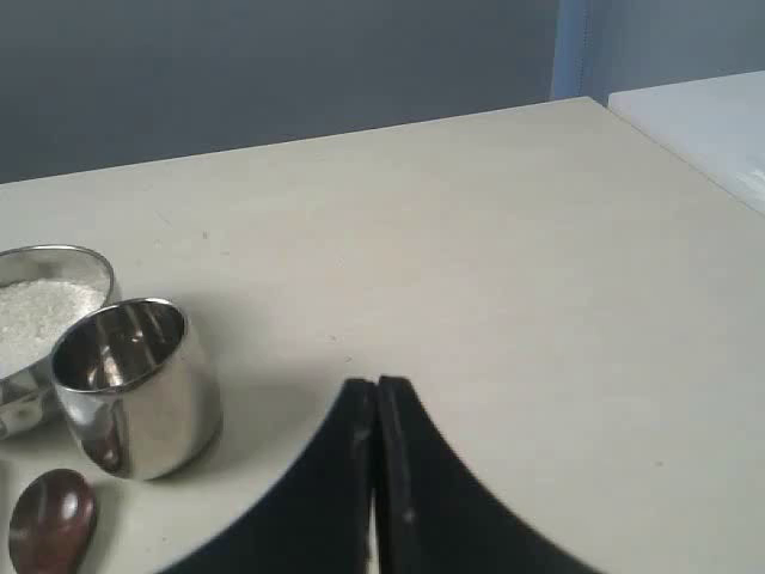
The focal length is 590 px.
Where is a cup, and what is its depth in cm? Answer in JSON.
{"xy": [134, 383], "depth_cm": 26.1}
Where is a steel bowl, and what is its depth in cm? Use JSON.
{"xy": [28, 397], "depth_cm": 30.9}
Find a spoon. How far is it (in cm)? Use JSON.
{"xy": [54, 513], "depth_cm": 28.7}
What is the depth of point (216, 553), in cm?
6.1
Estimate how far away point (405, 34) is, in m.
0.855
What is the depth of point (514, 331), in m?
0.379
